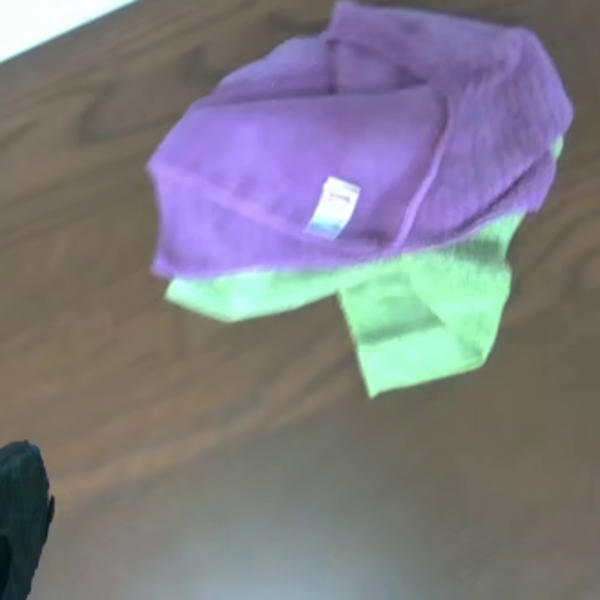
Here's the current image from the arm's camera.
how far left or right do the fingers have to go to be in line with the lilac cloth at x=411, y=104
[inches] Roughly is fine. 2 inches right
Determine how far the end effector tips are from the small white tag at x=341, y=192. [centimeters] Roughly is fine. approx. 27 centimeters
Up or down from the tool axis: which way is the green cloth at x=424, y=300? down
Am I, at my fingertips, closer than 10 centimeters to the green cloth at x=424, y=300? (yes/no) no
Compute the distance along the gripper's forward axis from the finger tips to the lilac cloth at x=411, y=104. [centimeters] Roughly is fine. approx. 27 centimeters
